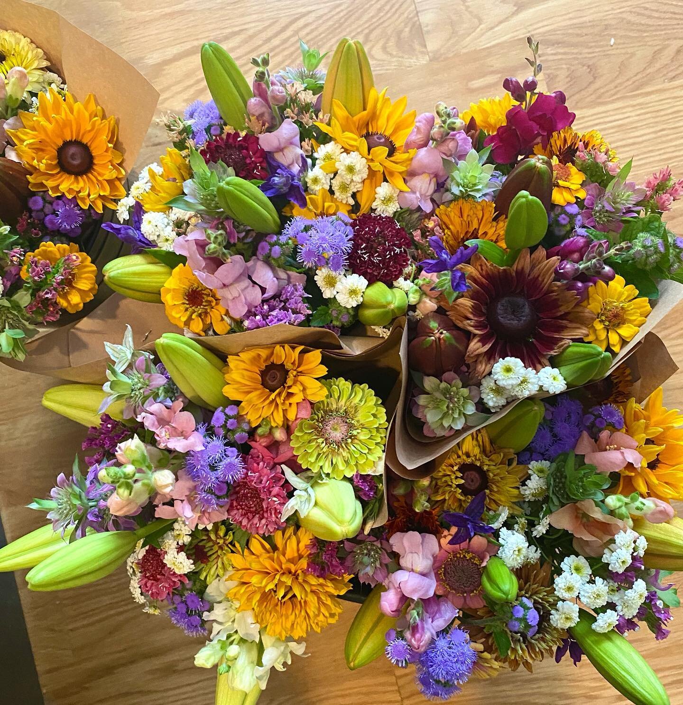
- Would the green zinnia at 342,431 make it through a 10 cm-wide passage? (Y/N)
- Y
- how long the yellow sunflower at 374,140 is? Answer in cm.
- roughly 8.6 cm
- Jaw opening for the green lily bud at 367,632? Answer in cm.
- roughly 2.8 cm
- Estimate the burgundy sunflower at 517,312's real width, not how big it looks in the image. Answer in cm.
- roughly 9.5 cm
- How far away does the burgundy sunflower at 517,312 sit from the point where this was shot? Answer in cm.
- roughly 57.7 cm
